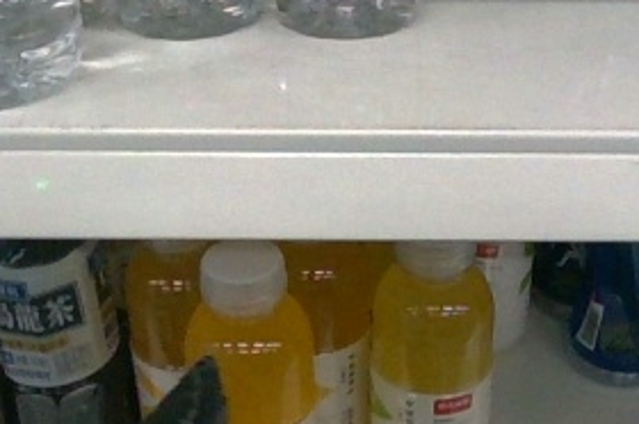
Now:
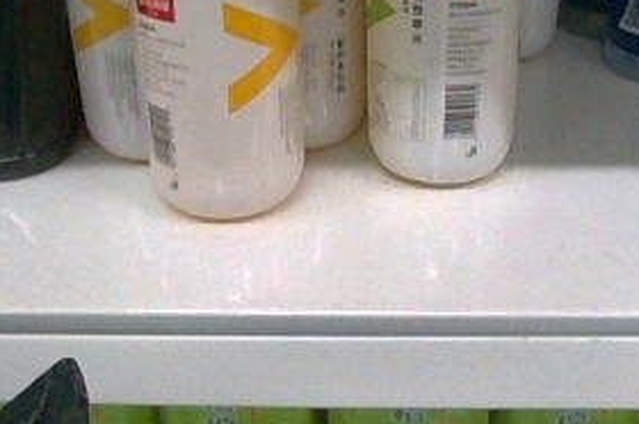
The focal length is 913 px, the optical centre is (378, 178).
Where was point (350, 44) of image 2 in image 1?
[357, 412]
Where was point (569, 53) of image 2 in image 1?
[536, 343]
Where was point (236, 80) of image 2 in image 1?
out of view
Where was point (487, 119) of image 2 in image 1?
out of view
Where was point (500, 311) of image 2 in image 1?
out of view
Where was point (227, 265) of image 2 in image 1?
out of view
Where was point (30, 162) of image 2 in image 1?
out of view
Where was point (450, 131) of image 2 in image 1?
out of view
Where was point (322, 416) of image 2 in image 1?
out of view
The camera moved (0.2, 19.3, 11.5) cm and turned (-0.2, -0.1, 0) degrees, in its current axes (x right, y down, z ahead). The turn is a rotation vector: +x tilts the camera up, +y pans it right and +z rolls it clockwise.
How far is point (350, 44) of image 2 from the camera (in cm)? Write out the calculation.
In image 1: (357, 412)
Lens distortion: small
With the camera's turn undone = (357, 412) rotated by (0.2, 0.1, 0) degrees = (359, 409)
Parallax in y = 409 - 44 = 365 px
Pixels from centre = 409 - 178 = 231 px
Depth = (focal length × move down - pixels from centre × move ahead) / parallax = (913 × 19.3 - 231 × 11.5) / 365 = (17620.9 - 2656.5) / 365 = 14964.4 / 365 = 41.0 cm
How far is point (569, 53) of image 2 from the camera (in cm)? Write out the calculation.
In image 1: (536, 343)
Lens distortion: small
With the camera's turn undone = (536, 343) rotated by (0.2, 0.1, 0) degrees = (538, 340)
Parallax in y = 340 - 53 = 287 px
Pixels from centre = 340 - 178 = 162 px
Depth = (focal length × move down - pixels from centre × move ahead) / parallax = (913 × 19.3 - 162 × 11.5) / 287 = (17620.9 - 1863) / 287 = 15757.9 / 287 = 54.9 cm
